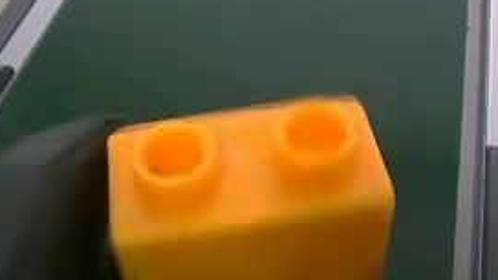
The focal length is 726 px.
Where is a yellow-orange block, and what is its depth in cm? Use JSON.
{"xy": [247, 228], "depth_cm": 8.3}
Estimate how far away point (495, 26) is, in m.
0.138
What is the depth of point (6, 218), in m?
0.076
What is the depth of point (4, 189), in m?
0.083
